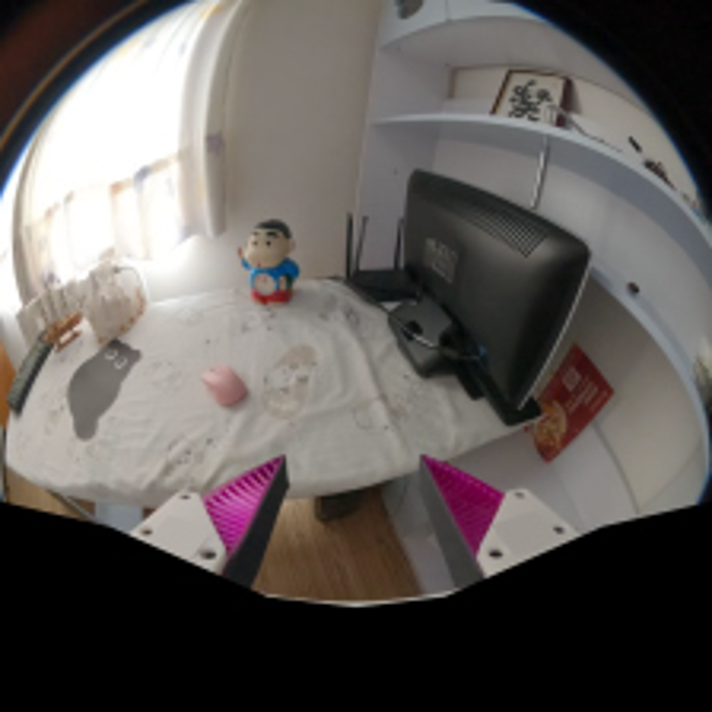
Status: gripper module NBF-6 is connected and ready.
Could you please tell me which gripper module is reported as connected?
The connected gripper module is NBF-6.
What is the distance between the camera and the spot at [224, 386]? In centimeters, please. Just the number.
46.7
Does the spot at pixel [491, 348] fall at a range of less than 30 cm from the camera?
no
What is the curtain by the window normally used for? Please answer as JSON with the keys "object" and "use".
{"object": "curtain", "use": "covering a window to block light and give privacy"}
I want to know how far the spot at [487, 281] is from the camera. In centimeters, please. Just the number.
41.1
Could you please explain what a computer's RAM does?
RAM temporarily holds the data and programs that a computer is actively using.
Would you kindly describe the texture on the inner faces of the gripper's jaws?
Parallel ridges
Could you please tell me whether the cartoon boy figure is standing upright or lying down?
The cartoon boy figure is standing upright.
